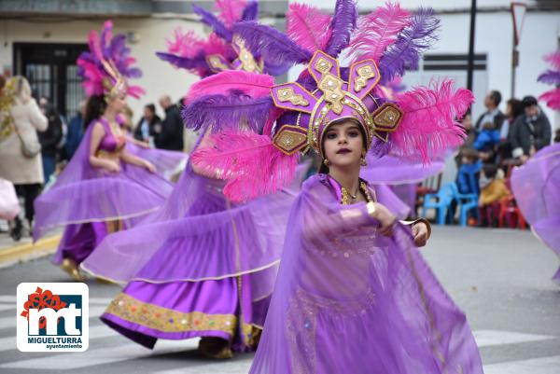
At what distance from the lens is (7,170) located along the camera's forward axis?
50.9ft

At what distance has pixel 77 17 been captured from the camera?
96.8ft

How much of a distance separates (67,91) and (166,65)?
2.48m

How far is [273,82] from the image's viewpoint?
239 inches

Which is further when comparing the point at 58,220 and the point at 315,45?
the point at 58,220

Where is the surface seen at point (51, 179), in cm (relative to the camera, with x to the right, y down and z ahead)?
(-363, -12, 2069)

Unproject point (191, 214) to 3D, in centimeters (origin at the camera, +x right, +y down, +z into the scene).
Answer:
(-57, 18, 845)

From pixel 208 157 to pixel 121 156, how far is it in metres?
6.62

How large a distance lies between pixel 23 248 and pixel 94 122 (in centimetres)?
255

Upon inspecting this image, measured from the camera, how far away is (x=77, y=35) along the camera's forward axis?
29469 mm

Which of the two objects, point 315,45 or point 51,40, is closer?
point 315,45

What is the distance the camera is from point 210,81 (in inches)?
239

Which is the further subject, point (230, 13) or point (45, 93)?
point (45, 93)

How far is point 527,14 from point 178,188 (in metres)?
17.2

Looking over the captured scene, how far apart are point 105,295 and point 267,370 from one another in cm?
591

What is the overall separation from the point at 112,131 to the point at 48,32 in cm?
1777

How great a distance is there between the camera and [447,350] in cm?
542

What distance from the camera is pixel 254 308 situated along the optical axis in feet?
27.0

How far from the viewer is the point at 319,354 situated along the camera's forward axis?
539cm

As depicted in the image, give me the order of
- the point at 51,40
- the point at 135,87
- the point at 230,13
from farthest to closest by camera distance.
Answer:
the point at 51,40 > the point at 135,87 > the point at 230,13

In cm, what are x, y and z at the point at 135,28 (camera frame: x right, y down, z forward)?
(-324, -357, 2925)

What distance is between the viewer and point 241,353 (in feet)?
26.9

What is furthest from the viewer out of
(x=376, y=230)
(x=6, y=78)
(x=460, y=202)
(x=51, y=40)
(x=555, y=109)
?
(x=51, y=40)
